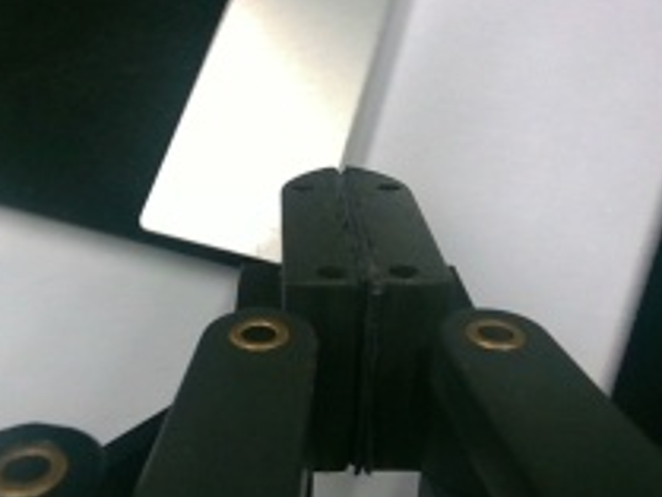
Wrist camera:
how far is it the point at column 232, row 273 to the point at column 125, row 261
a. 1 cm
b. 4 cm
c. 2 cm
c
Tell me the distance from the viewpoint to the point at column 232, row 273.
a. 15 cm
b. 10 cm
b
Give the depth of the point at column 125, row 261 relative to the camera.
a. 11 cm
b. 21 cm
a
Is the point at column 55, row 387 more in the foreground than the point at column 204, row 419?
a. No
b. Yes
a
